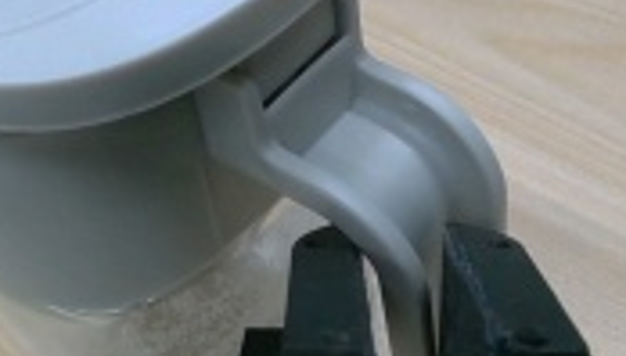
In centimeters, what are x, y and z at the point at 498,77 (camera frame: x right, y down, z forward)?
(5.6, -3.0, 23.6)

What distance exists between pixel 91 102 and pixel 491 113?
0.160 metres

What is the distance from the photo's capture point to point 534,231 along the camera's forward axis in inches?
7.76

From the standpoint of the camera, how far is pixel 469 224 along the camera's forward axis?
116mm

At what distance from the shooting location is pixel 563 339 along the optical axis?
0.076 meters

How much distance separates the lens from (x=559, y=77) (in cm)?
23.3

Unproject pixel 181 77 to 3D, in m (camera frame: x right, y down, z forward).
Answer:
(-0.014, -0.011, 0.084)

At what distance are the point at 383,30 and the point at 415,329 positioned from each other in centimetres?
16.9

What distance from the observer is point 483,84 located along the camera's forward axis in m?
0.234

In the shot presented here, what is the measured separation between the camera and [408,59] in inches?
9.63

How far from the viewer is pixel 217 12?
8.3 cm

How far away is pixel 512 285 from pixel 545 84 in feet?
0.517

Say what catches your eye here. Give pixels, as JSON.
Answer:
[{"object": "white lidded container", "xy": [59, 23]}]

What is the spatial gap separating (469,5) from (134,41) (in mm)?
191

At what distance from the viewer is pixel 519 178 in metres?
0.209
